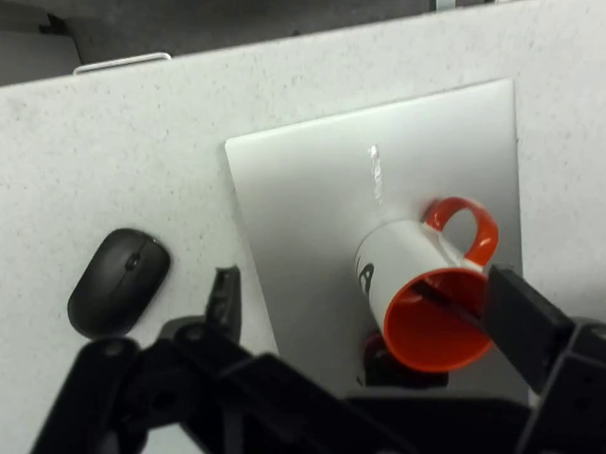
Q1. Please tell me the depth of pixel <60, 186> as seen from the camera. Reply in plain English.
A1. Seen from the camera, pixel <60, 186> lies at a depth of 14.9 in.

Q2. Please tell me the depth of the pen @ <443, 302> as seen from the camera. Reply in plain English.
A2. Seen from the camera, the pen @ <443, 302> lies at a depth of 13.8 in.

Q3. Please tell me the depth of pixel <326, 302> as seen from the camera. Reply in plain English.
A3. Seen from the camera, pixel <326, 302> lies at a depth of 16.6 in.

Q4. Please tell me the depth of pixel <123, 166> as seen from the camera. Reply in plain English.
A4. Seen from the camera, pixel <123, 166> lies at a depth of 14.9 in.

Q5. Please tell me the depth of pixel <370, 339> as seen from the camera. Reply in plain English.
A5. Seen from the camera, pixel <370, 339> lies at a depth of 16.6 in.

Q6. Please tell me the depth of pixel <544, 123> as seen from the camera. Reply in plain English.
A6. Seen from the camera, pixel <544, 123> lies at a depth of 15.8 in.

